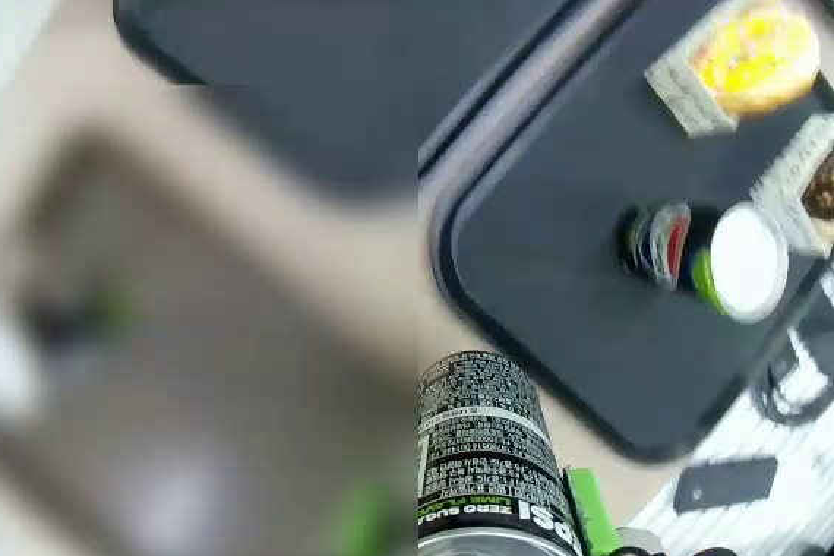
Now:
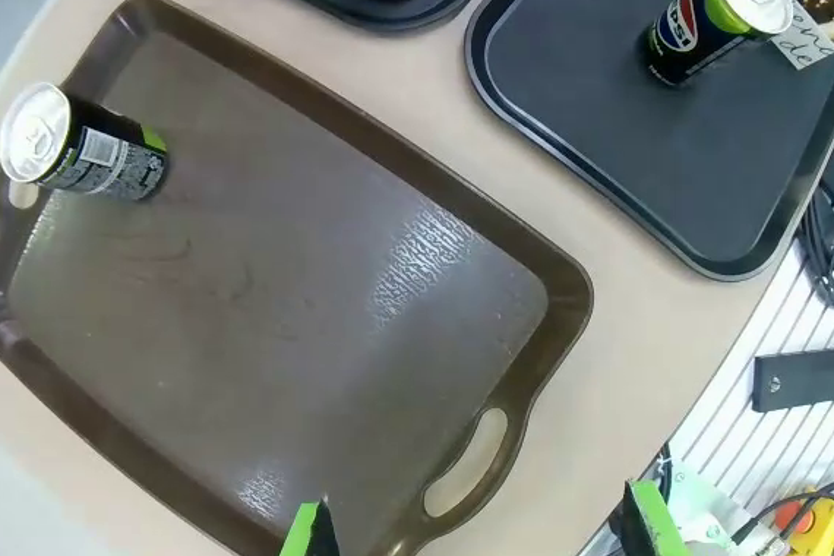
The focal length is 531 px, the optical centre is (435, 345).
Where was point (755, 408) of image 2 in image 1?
[676, 509]
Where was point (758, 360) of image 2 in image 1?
[686, 471]
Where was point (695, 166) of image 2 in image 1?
[646, 359]
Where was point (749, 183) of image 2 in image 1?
[697, 372]
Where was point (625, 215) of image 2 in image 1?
[568, 406]
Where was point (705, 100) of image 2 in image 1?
[673, 291]
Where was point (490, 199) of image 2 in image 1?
hidden
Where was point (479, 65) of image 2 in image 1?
[446, 255]
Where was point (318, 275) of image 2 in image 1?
[278, 445]
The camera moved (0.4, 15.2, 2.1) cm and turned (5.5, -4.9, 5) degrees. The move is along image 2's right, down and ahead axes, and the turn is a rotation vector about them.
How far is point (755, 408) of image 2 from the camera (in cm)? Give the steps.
Match in image 1: (676, 509)
Lens distortion: too large to triangulate
Depth: about 50.0 cm
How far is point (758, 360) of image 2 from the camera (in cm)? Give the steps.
Match in image 1: (686, 471)
Lens distortion: too large to triangulate
Depth: about 49.6 cm
